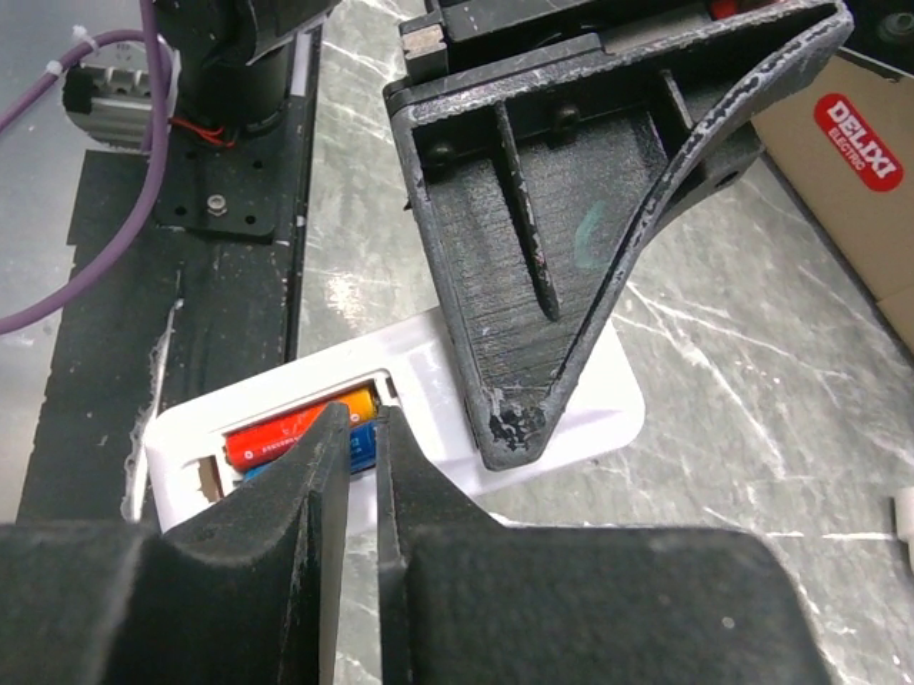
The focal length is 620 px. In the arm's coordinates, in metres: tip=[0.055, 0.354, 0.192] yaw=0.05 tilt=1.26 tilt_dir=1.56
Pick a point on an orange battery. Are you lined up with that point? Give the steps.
Orange battery: at (262, 441)
Where the gripper would land if lowered straight down: (307, 507)
Error right in the image ≈ -0.023 m
Error up in the image ≈ -0.004 m
Image right, in the arm's axes = (cos(yaw), sin(yaw)) = (cos(0.05), sin(0.05)) = (0.999, 0.050)
Image up, in the arm's axes = (-sin(yaw), cos(yaw)) = (-0.050, 0.999)
Move = error right × image right + error up × image up = -0.023 × (0.999, 0.050) + (-0.004) × (-0.050, 0.999) = (-0.023, -0.005) m
Goal = tip + move = (0.055, 0.354) + (-0.023, -0.005) = (0.032, 0.349) m
Length of the move = √((-0.023)² + (-0.005)²) = 0.024 m
Lined up (within 0.02 m)? 0.024 ≥ 0.02, so no
